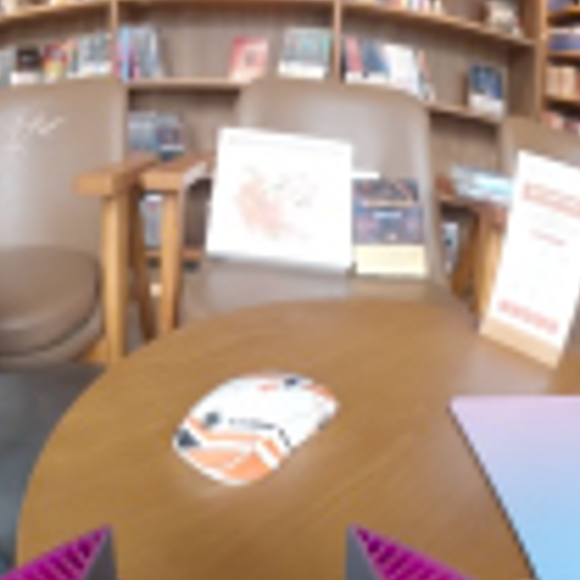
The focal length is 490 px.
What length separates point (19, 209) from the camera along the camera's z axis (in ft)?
3.28

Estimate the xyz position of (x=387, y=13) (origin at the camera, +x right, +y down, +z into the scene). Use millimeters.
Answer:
(416, -1113, 1703)

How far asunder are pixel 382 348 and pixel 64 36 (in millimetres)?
2096

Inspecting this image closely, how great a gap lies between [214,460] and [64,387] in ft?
3.61

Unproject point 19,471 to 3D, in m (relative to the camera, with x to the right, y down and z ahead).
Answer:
(-0.592, 0.390, 0.904)

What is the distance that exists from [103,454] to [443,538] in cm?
23.1

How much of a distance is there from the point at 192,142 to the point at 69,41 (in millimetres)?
724

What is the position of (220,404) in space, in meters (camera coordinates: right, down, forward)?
(-0.046, 0.076, 0.317)

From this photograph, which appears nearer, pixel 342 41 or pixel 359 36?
pixel 342 41

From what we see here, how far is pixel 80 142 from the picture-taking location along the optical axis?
1005mm

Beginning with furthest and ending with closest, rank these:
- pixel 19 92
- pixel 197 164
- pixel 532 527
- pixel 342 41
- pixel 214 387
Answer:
pixel 342 41
pixel 19 92
pixel 197 164
pixel 214 387
pixel 532 527

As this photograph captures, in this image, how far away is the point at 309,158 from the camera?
1.00 m

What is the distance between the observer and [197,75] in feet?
6.48

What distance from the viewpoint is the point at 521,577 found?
23.3 cm

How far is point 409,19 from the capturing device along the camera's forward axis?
1740 millimetres

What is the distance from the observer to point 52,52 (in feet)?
5.79

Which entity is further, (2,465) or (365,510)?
(2,465)

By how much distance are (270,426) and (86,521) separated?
13.2 cm

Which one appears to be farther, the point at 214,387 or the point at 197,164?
the point at 197,164

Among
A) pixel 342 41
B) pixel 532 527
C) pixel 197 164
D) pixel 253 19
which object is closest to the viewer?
pixel 532 527

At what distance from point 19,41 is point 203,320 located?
2091 mm

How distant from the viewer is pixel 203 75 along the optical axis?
6.483 feet

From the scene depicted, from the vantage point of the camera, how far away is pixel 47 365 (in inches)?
28.11
